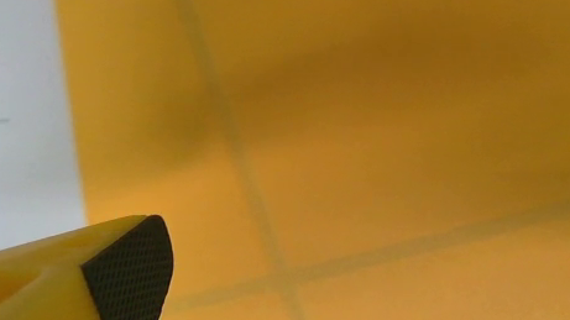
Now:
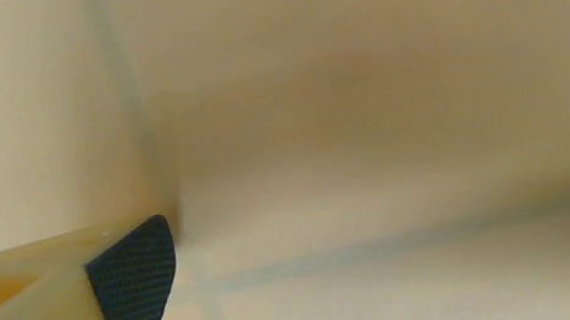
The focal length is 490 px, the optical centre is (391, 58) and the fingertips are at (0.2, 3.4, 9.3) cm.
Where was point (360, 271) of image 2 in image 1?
[416, 264]
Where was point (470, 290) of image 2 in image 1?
[507, 285]
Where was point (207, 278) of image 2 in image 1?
[285, 268]
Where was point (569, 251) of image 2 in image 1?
out of view
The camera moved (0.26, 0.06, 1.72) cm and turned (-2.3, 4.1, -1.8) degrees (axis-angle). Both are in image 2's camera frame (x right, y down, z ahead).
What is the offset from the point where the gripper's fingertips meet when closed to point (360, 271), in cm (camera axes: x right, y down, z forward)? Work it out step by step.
Same point in image 1: (416, 264)
Lens distortion: small
Corrected for the turn = (416, 264) rotated by (2.3, -4.1, 1.8) degrees = (375, 241)
Shift in y = 241 - 271 = -30 px
Pixels from centre = 241 - 58 = 183 px
Depth = (focal length * move down - pixels from centre * move ahead) / shift = (490 * 0.06 - 183 * 1.72) / (-30) = (29.4 - 314.76) / (-30) = -285.36 / (-30) = 9.5 cm
Right of the camera = (x - centre x) * depth / focal length = (360 - 391) * 9.5 / 490 = -0.6 cm
Down from the camera = (y - centre y) * depth / focal length = (271 - 58) * 9.5 / 490 = 4.1 cm
From the fingertips = (right, down, depth) - fingertips = (-0.6, 4.1, 9.5) - (0.2, 3.4, 9.3) = (-0.8, 0.7, 0.2) cm
If I closed now, would that point be between the fingertips? yes
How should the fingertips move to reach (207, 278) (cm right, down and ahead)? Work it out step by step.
Same point in image 1: (285, 268)
Lens distortion: small
Corrected for the turn = (285, 268) rotated by (2.3, -4.1, 1.8) degrees = (243, 245)
Shift in x = 243 - 207 = 36 px
Pixels from centre = 243 - 391 = -148 px
Depth = (focal length * move right - pixels from centre * move ahead) / shift = (490 * 0.26 - (-148) * 1.72) / 36 = (127.4 - (-254.56)) / 36 = 381.96 / 36 = 10.6 cm
Right of the camera = (x - centre x) * depth / focal length = (207 - 391) * 10.6 / 490 = -4.0 cm
Down from the camera = (y - centre y) * depth / focal length = (278 - 58) * 10.6 / 490 = 4.8 cm
From the fingertips = (right, down, depth) - fingertips = (-4.0, 4.8, 10.6) - (0.2, 3.4, 9.3) = (-4.2, 1.4, 1.3) cm
If I closed now, would that point be between the fingertips? maybe
